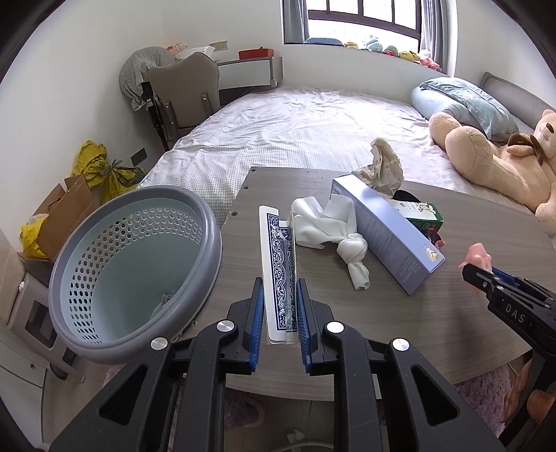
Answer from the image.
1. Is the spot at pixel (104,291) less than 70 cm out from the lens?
Yes.
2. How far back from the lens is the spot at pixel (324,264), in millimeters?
214 mm.
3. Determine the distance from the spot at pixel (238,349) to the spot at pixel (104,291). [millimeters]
359 mm.
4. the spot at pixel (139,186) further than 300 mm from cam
Yes.
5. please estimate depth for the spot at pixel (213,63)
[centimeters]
81.1 cm.
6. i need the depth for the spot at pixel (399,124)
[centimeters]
81.7 cm.
